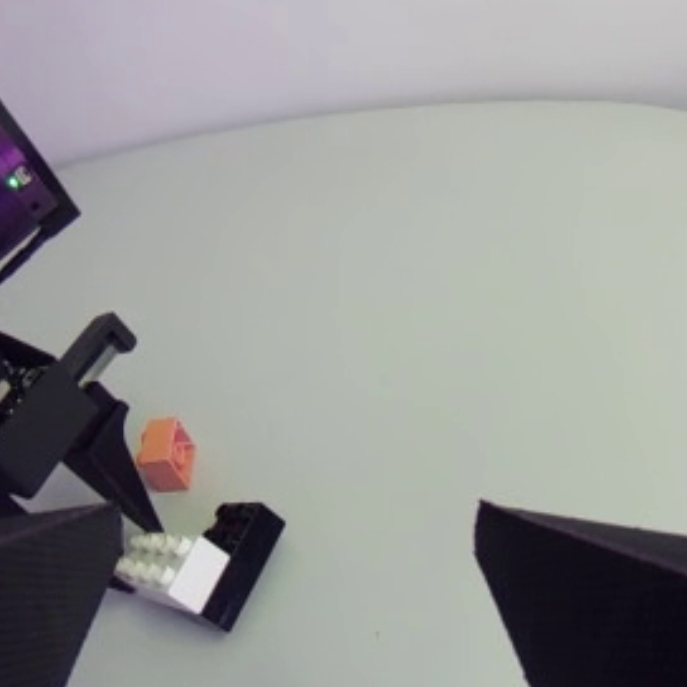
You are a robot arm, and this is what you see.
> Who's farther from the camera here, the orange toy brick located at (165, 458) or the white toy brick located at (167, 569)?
The orange toy brick.
